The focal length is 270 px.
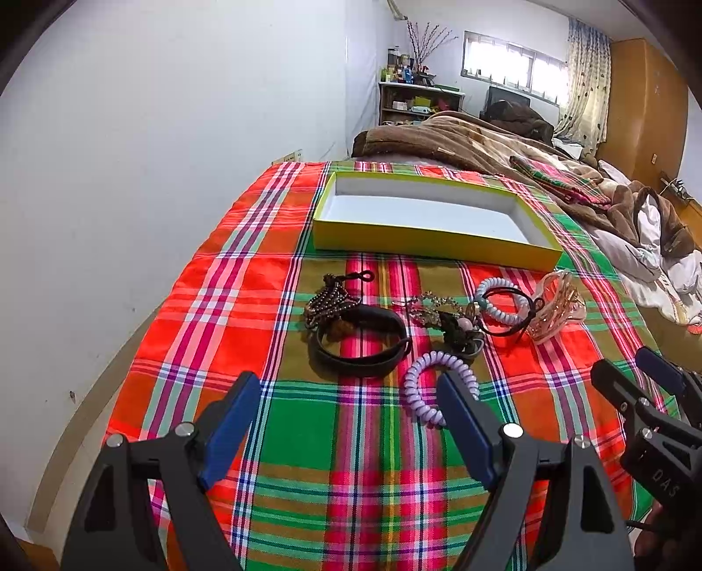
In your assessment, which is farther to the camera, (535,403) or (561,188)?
(561,188)

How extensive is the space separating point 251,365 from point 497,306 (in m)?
0.21

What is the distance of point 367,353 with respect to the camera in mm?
188

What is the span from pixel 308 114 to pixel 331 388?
1.46 metres

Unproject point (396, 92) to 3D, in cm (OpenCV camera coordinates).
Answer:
(45.2, -188.5, 187.0)

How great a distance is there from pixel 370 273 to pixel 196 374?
0.17 metres

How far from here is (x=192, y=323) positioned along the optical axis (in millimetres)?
200

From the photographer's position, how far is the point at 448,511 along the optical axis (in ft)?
0.35

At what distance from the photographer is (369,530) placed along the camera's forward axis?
0.340 feet

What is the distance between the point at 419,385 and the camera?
169mm

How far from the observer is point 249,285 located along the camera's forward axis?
9.10 inches

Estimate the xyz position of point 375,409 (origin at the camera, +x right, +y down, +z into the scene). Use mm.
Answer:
(18, 66, 157)

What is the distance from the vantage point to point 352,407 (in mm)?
158

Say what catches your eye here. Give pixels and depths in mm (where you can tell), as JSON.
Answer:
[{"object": "purple coil hair tie", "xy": [420, 374]}, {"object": "pale blue coil tie", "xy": [500, 302]}, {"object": "empty yellow box", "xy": [434, 245], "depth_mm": 248}, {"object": "black band", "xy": [360, 351]}]

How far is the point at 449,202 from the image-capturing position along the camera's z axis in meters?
0.35

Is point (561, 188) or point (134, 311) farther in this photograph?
point (134, 311)

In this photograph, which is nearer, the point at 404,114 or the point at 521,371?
the point at 521,371

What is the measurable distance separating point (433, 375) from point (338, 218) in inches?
8.45
